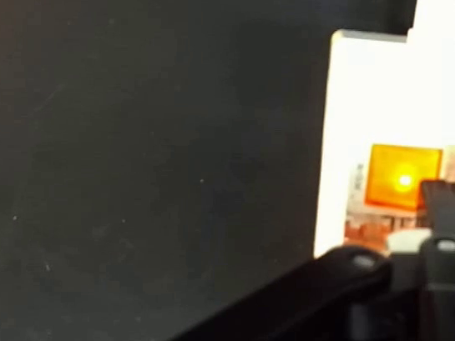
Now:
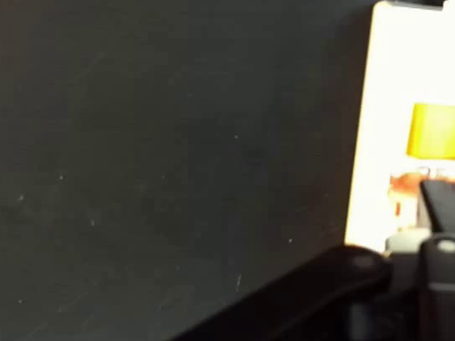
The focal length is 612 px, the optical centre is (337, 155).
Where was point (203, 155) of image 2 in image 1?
[166, 198]
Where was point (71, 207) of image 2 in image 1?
[25, 249]
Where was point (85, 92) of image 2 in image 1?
[41, 128]
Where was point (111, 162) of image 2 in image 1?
[68, 203]
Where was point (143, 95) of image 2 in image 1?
[102, 132]
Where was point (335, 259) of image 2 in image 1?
on the gripper
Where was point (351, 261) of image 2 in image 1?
on the gripper
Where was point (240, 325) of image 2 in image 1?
on the gripper
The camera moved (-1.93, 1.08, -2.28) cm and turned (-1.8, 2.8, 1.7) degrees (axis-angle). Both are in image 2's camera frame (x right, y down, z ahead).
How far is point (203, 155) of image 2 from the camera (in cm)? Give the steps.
Match in image 1: (166, 198)
Lens distortion: small
Corrected for the turn = (166, 198) rotated by (1.8, -2.8, -1.7) degrees = (135, 185)
Disparity in x = 135 - 203 = -68 px
Pixels from centre = 135 - 337 = -202 px
Depth = (focal length · move right - pixels from centre · move ahead) / disparity = (612 · (-1.93) - (-202) · (-2.28)) / (-68) = (-1181.16 - 460.56) / (-68) = -1641.72 / (-68) = 24.1 cm
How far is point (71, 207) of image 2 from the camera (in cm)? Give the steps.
Match in image 1: (25, 249)
Lens distortion: small
Corrected for the turn = (25, 249) rotated by (1.8, -2.8, -1.7) degrees = (-9, 241)
Disparity in x = -9 - 71 = -80 px
Pixels from centre = -9 - 337 = -346 px
Depth = (focal length · move right - pixels from centre · move ahead) / disparity = (612 · (-1.93) - (-346) · (-2.28)) / (-80) = (-1181.16 - 788.88) / (-80) = -1970.04 / (-80) = 24.6 cm
